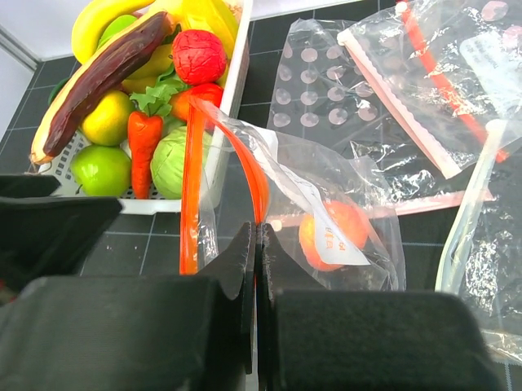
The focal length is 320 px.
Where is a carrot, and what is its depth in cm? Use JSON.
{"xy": [143, 128], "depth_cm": 38.2}
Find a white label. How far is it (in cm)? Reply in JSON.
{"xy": [495, 64], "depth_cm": 36.5}
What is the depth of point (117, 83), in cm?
38.9
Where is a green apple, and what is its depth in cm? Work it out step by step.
Location: (100, 169)
Edges: (71, 169), (129, 171)
Size in pixels = √((129 − 71)² + (171 − 169)²) = 58 px
Physical size ≈ 7.4 cm
Distance from the camera = focal length × physical size ÷ size in pixels = 320 × 7.4 ÷ 58 = 40.8 cm
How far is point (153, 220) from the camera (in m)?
0.47
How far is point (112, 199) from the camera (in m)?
0.23
